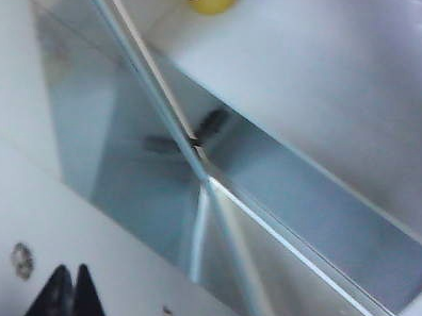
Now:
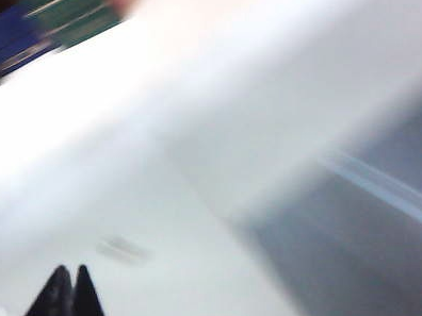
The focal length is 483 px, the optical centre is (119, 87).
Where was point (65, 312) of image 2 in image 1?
on the gripper
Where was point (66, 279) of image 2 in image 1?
on the gripper
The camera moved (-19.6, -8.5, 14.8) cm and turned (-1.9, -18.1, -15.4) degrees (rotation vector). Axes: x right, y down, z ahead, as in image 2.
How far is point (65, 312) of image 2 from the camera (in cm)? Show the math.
In image 1: it moves with the camera, so can't triangulate
Depth ≈ 8.1 cm
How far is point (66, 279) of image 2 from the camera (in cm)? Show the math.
In image 1: it moves with the camera, so can't triangulate
Depth ≈ 9.0 cm
